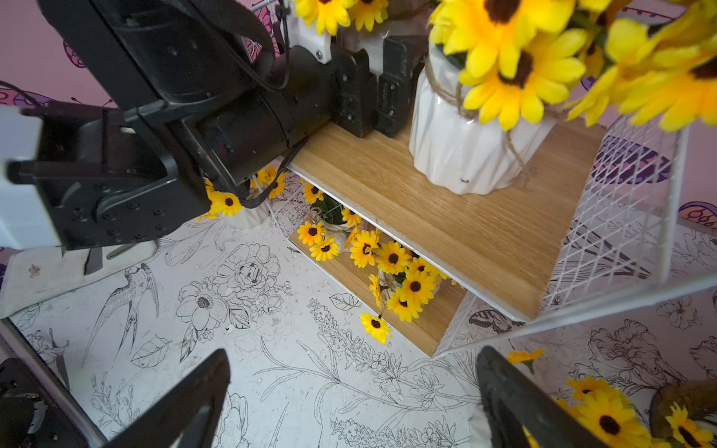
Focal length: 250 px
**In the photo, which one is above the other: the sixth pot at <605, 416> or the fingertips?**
the fingertips

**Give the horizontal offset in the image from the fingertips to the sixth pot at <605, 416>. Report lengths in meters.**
right 0.199 m

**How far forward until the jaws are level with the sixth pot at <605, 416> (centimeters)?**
roughly 5.2 cm

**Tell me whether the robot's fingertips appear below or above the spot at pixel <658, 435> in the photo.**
above

